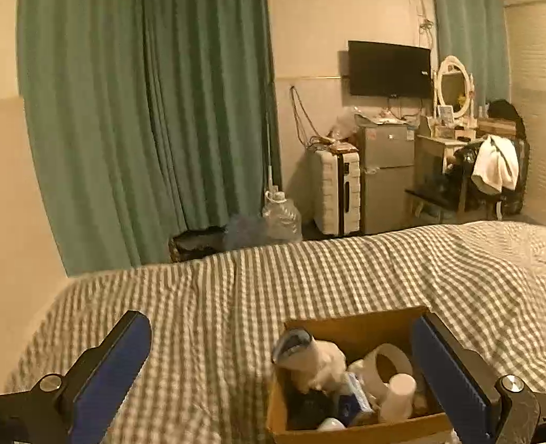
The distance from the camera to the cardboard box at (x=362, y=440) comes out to 26.8cm.
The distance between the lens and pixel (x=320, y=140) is 214.4cm.
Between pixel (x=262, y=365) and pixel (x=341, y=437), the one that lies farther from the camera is pixel (x=262, y=365).
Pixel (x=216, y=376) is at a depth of 42.1cm.
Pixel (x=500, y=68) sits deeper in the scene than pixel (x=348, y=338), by 132.2cm.
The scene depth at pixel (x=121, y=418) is 31.2cm.
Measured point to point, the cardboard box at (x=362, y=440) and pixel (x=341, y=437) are 2.5cm apart.
